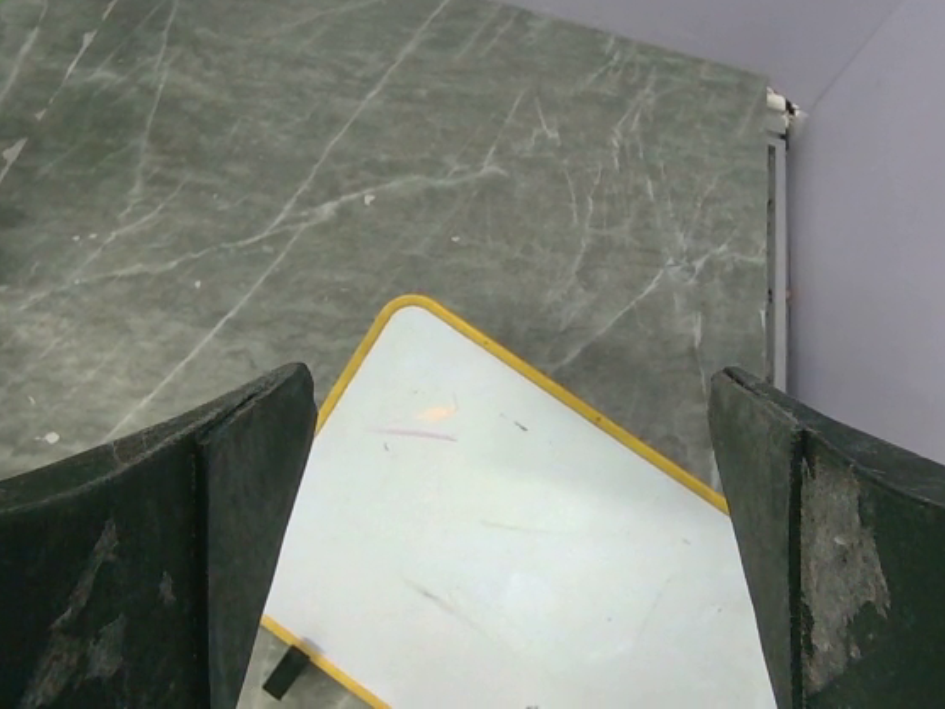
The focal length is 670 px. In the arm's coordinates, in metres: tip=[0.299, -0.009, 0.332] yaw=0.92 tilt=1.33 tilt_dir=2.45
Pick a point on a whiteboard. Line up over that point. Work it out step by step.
Whiteboard: at (487, 555)
Spot straight below the gripper: (457, 510)
Error right in the picture ≈ 0.018 m
Error up in the picture ≈ -0.022 m
Picture right, in the arm's axes = (cos(yaw), sin(yaw)) = (cos(0.92), sin(0.92)) = (0.606, 0.796)
Picture up, in the arm's axes = (-sin(yaw), cos(yaw)) = (-0.796, 0.606)
Move = error right * picture right + error up * picture up = 0.018 * (0.606, 0.796) + (-0.022) * (-0.796, 0.606) = (0.028, 0.001) m
New position = tip + move = (0.299, -0.009) + (0.028, 0.001) = (0.327, -0.008) m
Distance to move = sqrt(0.028^2 + 0.001^2) = 0.028 m
Lined up to begin with (within 0.02 m)? 0.028 >= 0.02, so no
